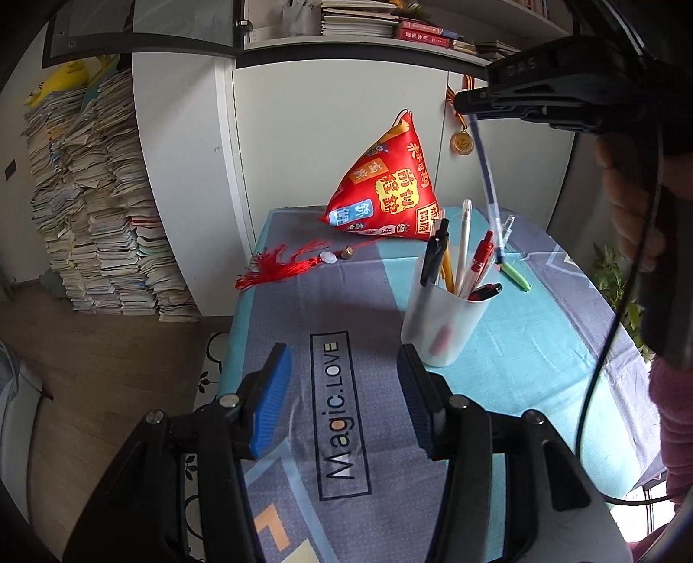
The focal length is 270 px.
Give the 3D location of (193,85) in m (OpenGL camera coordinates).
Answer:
(-0.334, 0.426, -0.381)

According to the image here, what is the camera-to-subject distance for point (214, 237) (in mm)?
649

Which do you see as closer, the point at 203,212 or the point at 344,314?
the point at 344,314

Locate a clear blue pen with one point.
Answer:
[487,182]

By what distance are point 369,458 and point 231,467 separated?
15.9 cm

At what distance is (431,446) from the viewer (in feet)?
0.22

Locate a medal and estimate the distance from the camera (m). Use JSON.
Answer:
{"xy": [461, 141], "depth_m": 0.585}

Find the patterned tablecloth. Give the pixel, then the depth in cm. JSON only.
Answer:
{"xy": [346, 389], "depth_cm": 22.1}

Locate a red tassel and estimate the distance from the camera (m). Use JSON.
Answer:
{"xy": [280, 267], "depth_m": 0.338}

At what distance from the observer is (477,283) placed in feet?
0.60

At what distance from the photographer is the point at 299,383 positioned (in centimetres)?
22.2

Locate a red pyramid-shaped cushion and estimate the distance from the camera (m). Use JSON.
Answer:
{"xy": [385, 186], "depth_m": 0.322}

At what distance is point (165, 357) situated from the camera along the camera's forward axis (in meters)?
0.79

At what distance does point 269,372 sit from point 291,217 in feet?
1.29

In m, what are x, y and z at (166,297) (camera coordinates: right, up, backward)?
(-0.699, -0.057, -0.854)

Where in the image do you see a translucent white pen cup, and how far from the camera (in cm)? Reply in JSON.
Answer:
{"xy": [441, 323], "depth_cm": 20.0}

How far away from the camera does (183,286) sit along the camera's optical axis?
82.4 centimetres

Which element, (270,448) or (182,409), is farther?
(182,409)

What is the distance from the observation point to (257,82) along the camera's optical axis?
0.46 metres

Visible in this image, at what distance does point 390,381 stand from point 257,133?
23.88 inches

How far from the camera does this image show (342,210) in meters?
0.32

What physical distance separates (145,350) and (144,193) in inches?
23.69
